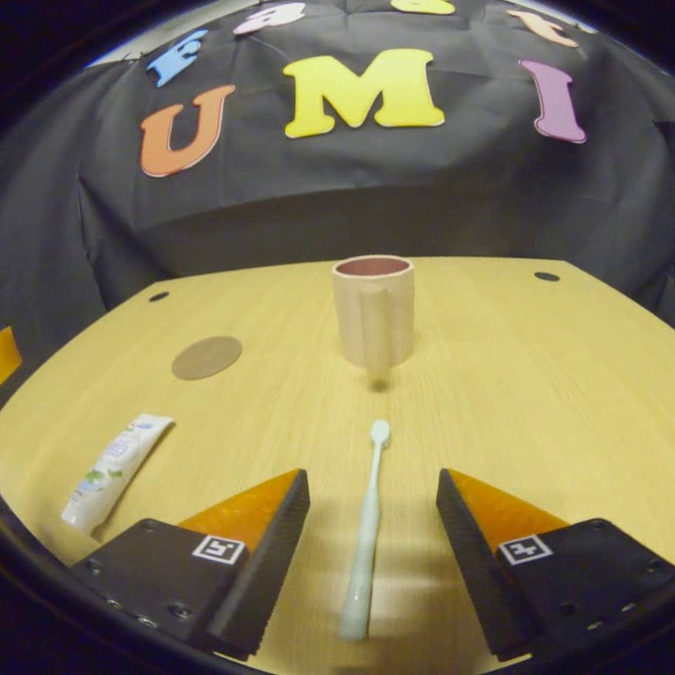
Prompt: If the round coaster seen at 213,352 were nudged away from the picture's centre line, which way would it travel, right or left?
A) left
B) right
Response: A)

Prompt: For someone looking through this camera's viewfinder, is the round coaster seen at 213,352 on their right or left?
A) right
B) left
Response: B)

